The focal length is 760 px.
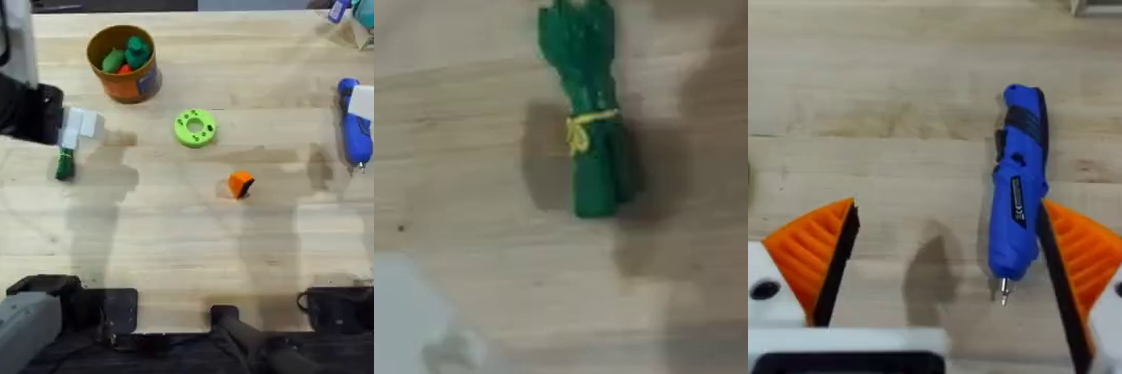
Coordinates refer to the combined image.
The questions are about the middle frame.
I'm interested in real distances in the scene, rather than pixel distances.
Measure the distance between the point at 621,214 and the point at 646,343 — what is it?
6.6 cm

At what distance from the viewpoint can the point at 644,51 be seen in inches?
13.79

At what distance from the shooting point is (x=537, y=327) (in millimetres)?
382

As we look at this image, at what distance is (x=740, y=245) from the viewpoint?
35.9 cm

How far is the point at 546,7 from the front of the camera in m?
0.350

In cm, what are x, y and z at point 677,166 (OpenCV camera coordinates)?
(5.5, -1.0, 35.7)

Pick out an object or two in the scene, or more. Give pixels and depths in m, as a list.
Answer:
- slim dark-green toy vegetable (590,105): 0.337 m

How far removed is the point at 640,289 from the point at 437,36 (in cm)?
15.6

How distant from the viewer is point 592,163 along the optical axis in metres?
0.340

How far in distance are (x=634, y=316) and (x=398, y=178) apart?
13.5 centimetres

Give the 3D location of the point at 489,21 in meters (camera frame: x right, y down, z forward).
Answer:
(-0.034, -0.078, 0.358)

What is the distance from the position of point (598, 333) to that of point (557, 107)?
0.371ft

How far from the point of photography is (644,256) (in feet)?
1.204

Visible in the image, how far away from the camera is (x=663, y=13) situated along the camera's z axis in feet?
1.136

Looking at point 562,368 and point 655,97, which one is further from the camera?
point 562,368

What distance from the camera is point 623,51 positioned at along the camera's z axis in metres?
0.351
